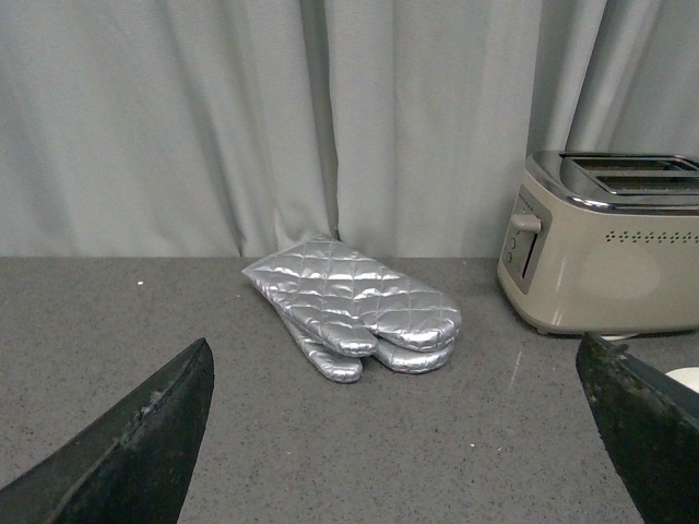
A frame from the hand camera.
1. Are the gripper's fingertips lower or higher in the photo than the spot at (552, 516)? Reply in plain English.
The gripper's fingertips are higher in the photo.
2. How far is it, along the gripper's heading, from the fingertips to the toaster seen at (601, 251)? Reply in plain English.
32.6 centimetres forward.
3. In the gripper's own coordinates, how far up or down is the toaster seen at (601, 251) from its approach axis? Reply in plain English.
The gripper should go 14.6 centimetres down.
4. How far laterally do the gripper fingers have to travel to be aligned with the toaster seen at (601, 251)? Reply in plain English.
That's 25.7 centimetres right.
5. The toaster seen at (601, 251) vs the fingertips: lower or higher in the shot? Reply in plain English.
In the shot, the toaster seen at (601, 251) appears higher than the fingertips.
